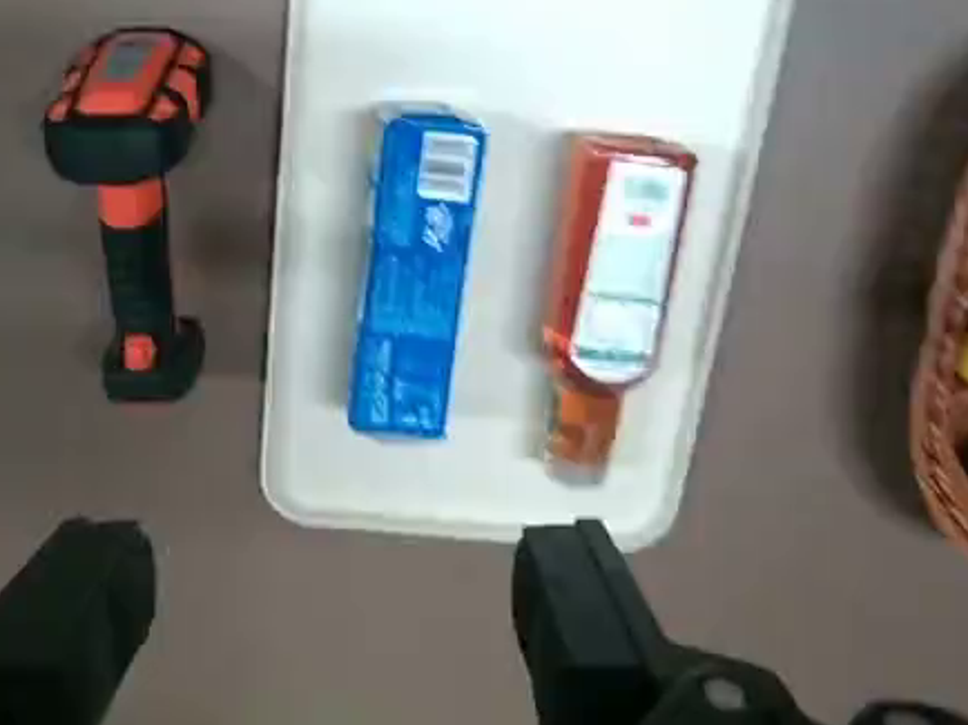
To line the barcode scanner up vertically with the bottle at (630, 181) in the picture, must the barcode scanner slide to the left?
No
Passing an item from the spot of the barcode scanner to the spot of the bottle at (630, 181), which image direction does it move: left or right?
Right
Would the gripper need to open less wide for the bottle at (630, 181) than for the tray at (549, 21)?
Yes
